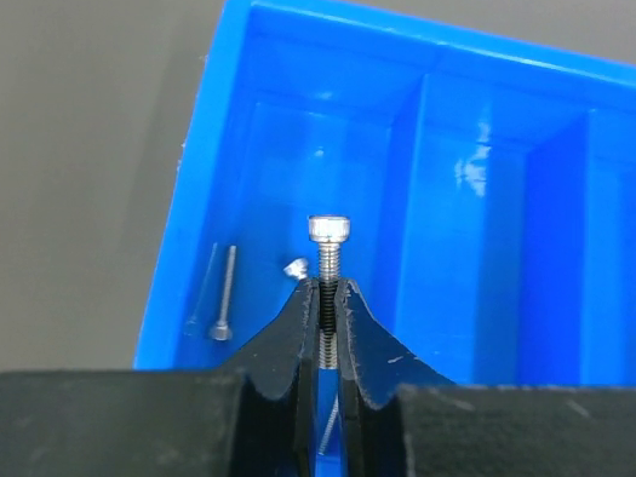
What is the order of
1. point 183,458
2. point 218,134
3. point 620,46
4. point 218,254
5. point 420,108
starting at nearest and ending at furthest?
1. point 183,458
2. point 218,134
3. point 420,108
4. point 218,254
5. point 620,46

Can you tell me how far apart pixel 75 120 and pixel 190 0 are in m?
0.099

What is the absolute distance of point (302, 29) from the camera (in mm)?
198

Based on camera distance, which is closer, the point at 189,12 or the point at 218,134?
the point at 218,134

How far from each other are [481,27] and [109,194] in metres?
0.248

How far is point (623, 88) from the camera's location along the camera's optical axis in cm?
20.2

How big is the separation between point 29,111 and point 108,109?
0.134ft

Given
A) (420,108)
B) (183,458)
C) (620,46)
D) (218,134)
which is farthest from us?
(620,46)

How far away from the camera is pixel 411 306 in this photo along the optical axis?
0.818 feet

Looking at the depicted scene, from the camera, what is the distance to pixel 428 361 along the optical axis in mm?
245

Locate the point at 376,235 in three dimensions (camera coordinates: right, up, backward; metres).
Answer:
(0.031, 0.002, -0.255)

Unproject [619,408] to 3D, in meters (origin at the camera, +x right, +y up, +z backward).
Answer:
(0.021, -0.012, -0.032)

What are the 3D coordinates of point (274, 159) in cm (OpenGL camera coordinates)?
(-2.4, 4.3, -25.8)

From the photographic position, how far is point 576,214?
22.0cm

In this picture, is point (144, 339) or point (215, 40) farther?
point (215, 40)

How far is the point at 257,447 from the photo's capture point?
0.048m

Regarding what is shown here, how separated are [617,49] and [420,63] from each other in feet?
0.626

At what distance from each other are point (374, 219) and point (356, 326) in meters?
0.159

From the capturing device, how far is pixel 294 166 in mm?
259

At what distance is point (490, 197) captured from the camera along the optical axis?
0.266 m

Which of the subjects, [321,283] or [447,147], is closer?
[321,283]

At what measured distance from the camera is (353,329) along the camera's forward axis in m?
0.100

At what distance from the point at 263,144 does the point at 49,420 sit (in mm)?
236
